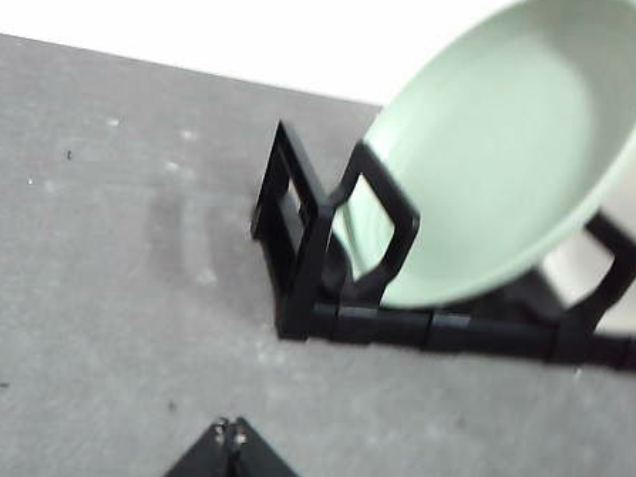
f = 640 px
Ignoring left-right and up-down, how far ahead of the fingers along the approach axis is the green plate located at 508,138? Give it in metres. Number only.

0.26

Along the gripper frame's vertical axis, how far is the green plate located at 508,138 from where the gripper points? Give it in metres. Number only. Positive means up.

0.03

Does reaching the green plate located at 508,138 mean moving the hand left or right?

right

